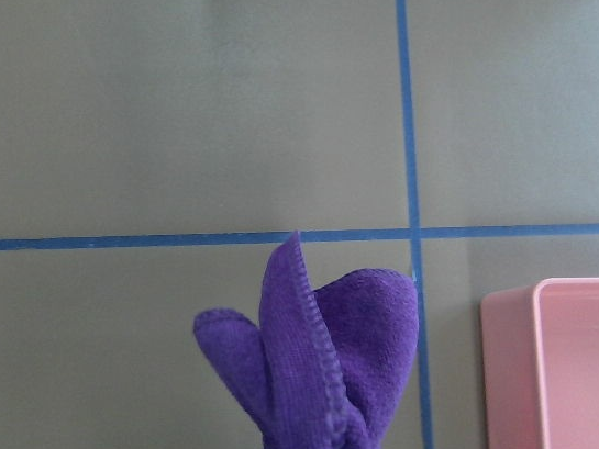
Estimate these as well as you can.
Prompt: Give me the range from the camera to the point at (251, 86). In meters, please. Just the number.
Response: 0.477

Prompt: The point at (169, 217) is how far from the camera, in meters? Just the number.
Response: 0.450

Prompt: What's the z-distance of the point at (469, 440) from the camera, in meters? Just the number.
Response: 0.451

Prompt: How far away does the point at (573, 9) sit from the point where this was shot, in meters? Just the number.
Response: 0.528

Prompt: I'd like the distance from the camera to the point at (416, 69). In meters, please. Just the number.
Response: 0.499

